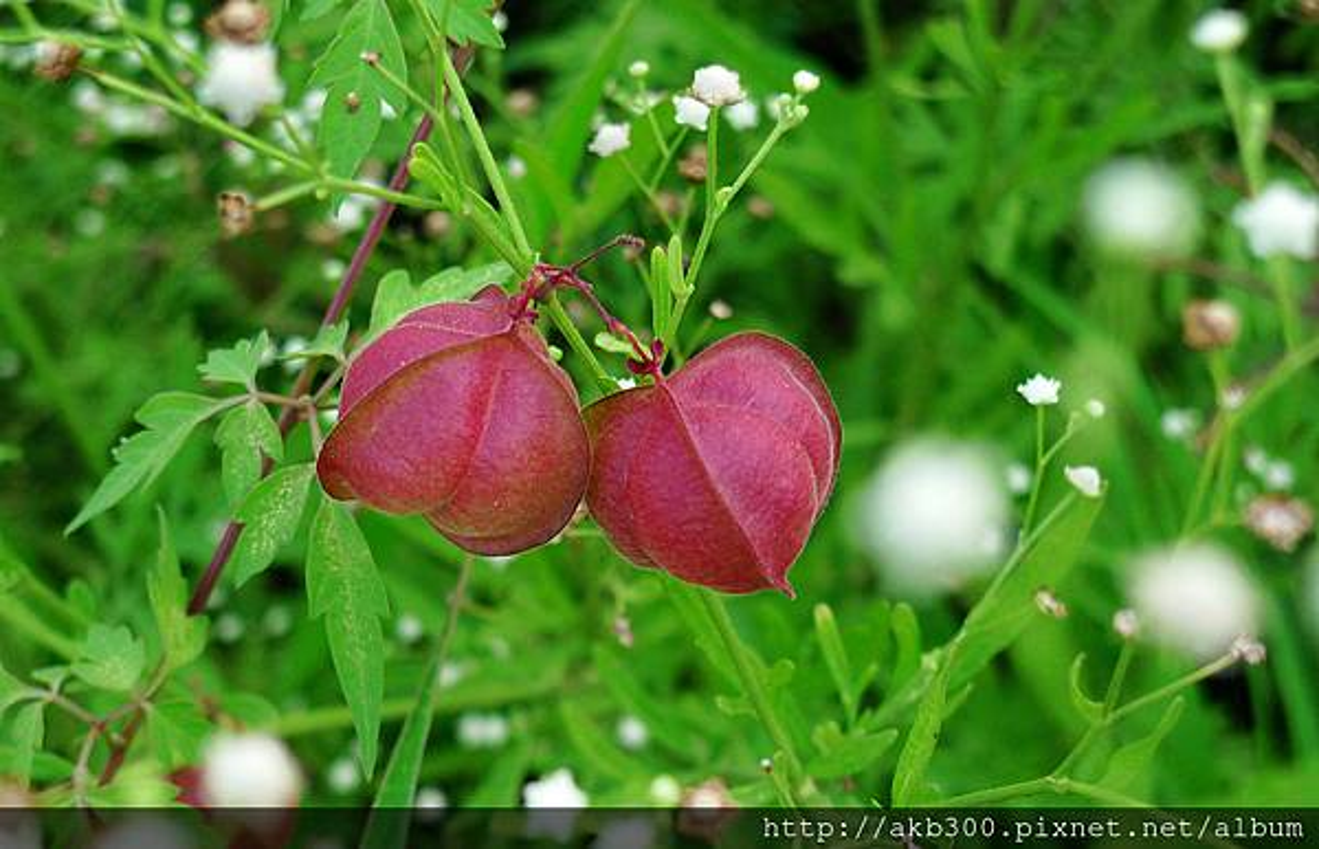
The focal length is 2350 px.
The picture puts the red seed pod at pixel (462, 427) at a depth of 210 mm.
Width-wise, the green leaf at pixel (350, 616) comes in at 7 mm.
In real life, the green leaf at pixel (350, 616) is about 27 mm long.
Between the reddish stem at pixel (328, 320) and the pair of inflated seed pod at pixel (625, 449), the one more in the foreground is the pair of inflated seed pod.
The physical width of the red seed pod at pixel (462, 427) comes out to 24 mm.
